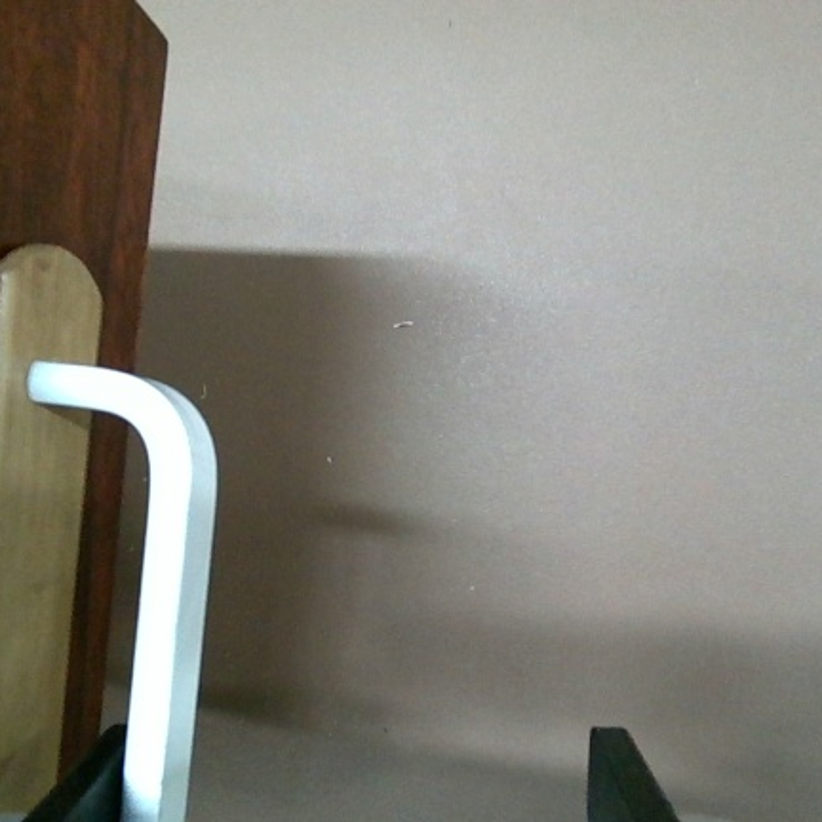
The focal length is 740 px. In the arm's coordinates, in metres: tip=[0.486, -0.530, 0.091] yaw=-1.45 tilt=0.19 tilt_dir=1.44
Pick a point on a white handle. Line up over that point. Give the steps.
White handle: pixel (172, 427)
Where the gripper would land: (444, 628)
Gap right in the image ≈ -0.025 m
Gap up in the image ≈ 0.071 m
Image right, in the arm's axes = (cos(yaw), sin(yaw)) = (cos(-1.45), sin(-1.45)) = (0.121, -0.993)
Image up, in the arm's axes = (-sin(yaw), cos(yaw)) = (0.993, 0.121)
Move = gap right × image right + gap up × image up = -0.025 × (0.121, -0.993) + 0.071 × (0.993, 0.121) = (0.067, 0.033) m
Target = tip + move = (0.486, -0.530) + (0.067, 0.033) = (0.553, -0.497) m
Distance to move = √(0.067² + 0.033²) = 0.075 m
Lined up before moving (within 0.02 m)? 0.075 ≥ 0.02, so no
